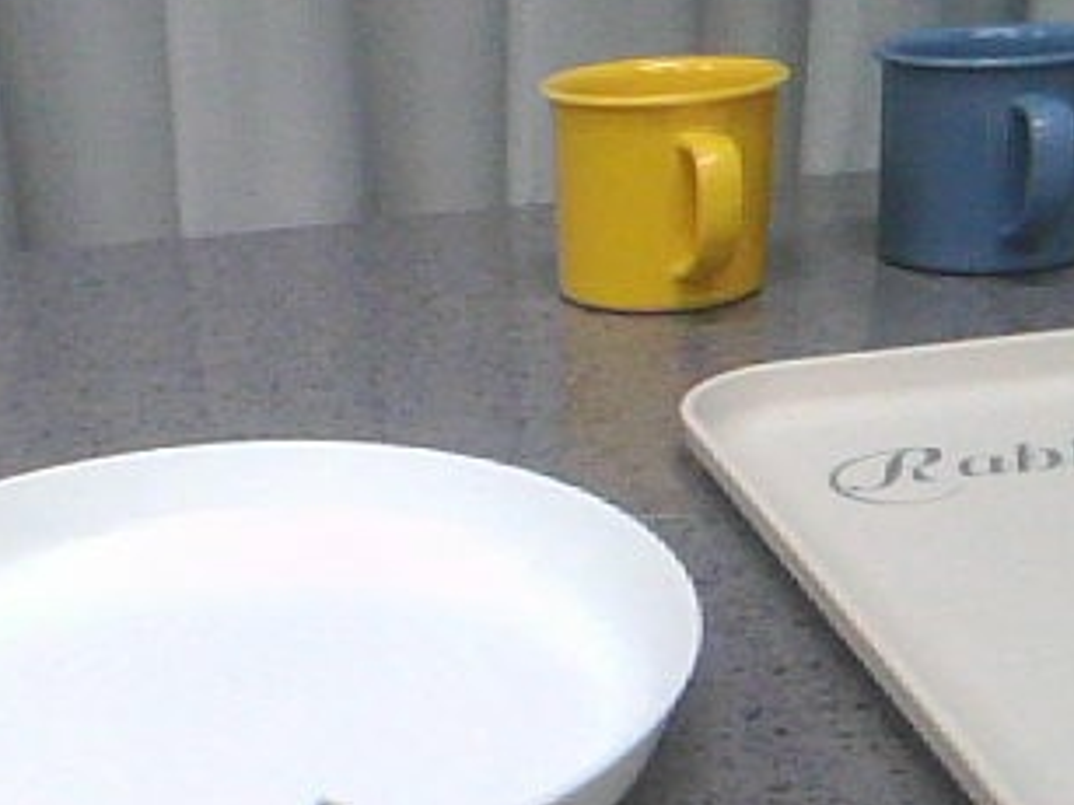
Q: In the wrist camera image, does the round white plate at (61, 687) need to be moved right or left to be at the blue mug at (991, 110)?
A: right
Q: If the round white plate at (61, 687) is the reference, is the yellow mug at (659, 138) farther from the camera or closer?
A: farther
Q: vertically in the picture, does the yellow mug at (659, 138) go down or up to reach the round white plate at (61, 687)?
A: down
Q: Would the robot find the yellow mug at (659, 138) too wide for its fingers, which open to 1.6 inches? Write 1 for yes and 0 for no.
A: 1
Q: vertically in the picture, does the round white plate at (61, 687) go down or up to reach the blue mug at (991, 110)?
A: up
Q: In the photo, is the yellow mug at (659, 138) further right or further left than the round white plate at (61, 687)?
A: right
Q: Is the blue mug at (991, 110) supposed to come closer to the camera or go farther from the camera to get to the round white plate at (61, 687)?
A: closer
